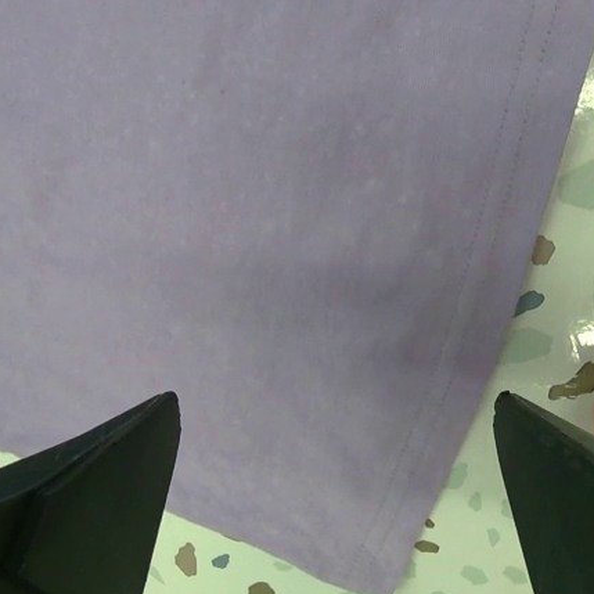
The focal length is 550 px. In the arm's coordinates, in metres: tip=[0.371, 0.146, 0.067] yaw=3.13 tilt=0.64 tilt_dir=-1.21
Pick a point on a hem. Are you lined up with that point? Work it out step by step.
Hem: pixel (468, 346)
Spot straight below the gripper: (376, 348)
Gap right in the picture: about 0.033 m
Gap up in the picture: about 0.003 m
Picture right, in the arm's axes = (cos(yaw), sin(yaw)) = (cos(3.13), sin(3.13)) = (-1.000, 0.012)
Picture up, in the arm's axes = (-sin(yaw), cos(yaw)) = (-0.012, -1.000)
Move = gap right * picture right + gap up * picture up = 0.033 * (-1.000, 0.012) + 0.003 * (-0.012, -1.000) = (-0.033, -0.003) m
Target = tip + move = (0.371, 0.146) + (-0.033, -0.003) = (0.338, 0.143) m
Length of the move = sqrt((-0.033)^2 + (-0.003)^2) = 0.033 m
Lined up (within 0.02 m)? 0.033 >= 0.02, so no
